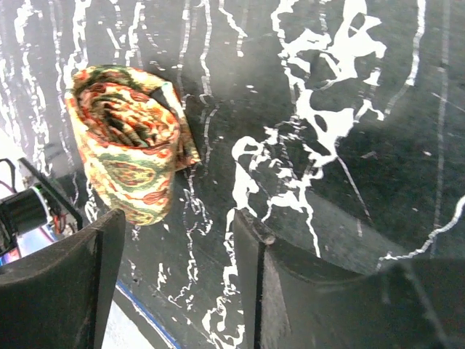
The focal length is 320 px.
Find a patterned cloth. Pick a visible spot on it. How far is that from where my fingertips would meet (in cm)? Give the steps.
Where the fingertips would meet: at (177, 215), depth: about 14.9 cm
Patterned cloth: at (134, 166), depth: about 18.6 cm
Ahead = object depth - fingertip depth = 18.6 - 14.9 = 3.7 cm
Right of the fingertips: about -2.7 cm
Down from the fingertips: about -2.4 cm
Distance = sqrt(ahead^2 + right^2 + down^2) = sqrt(3.7^2 + (-2.7)^2 + (-2.4)^2) = 5.2 cm
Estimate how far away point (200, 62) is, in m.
0.188
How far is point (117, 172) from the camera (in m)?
0.190
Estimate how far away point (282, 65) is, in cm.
15.3
